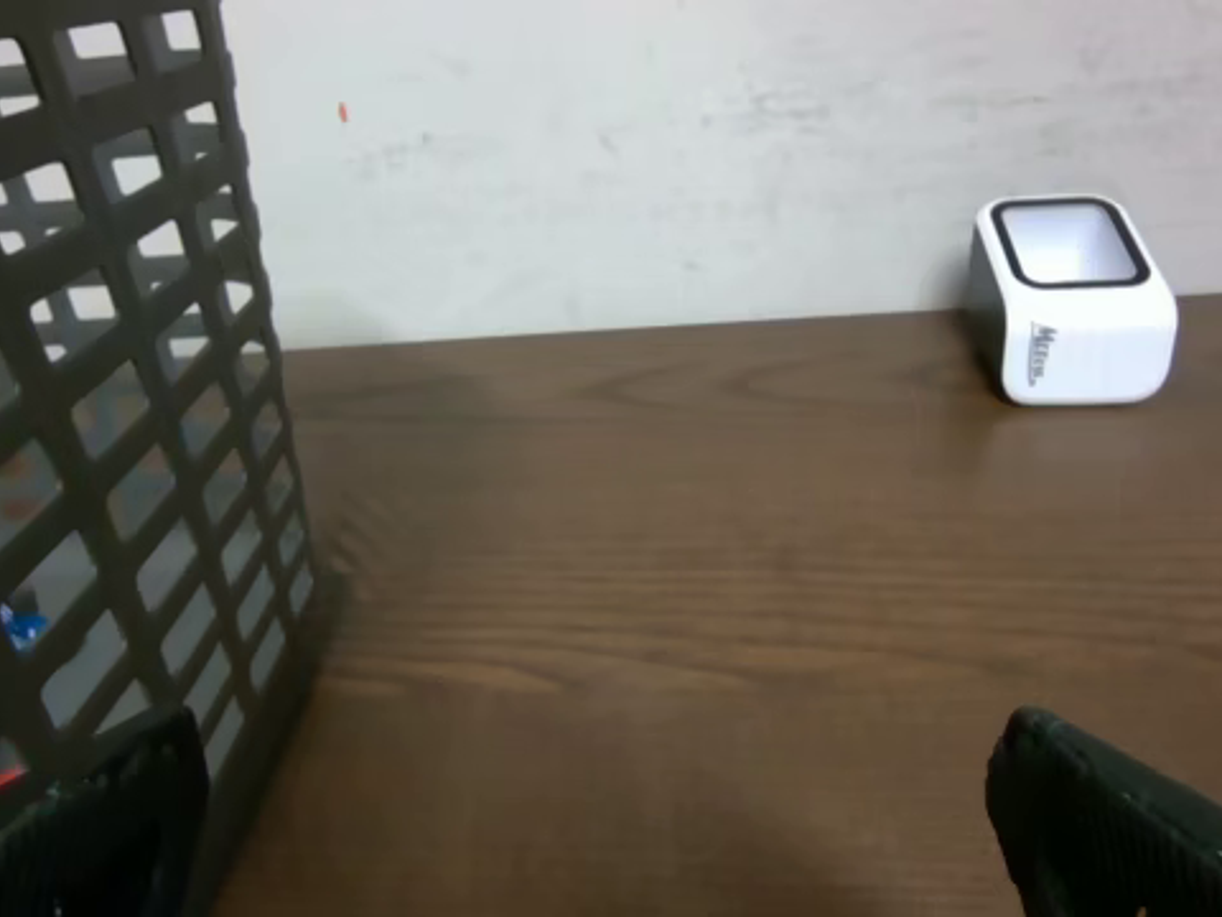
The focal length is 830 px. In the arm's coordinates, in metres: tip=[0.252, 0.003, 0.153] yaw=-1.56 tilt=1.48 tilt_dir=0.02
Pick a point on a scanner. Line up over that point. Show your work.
Scanner: pixel (1073, 304)
Where the gripper would land: below the image
Offset right in the image: about 0.252 m
Offset up in the image: about 0.358 m
Image right, in the arm's axes = (cos(yaw), sin(yaw)) = (cos(-1.56), sin(-1.56)) = (0.011, -1.000)
Image up, in the arm's axes = (-sin(yaw), cos(yaw)) = (1.000, 0.011)
Move = offset right * image right + offset up * image up = 0.252 * (0.011, -1.000) + 0.358 * (1.000, 0.011) = (0.361, -0.248) m
New position = tip + move = (0.252, 0.003) + (0.361, -0.248) = (0.613, -0.245) m
Distance to move = sqrt(0.361^2 + (-0.248)^2) = 0.438 m
Lined up before the move (within 0.02 m)? 0.438 >= 0.02, so no
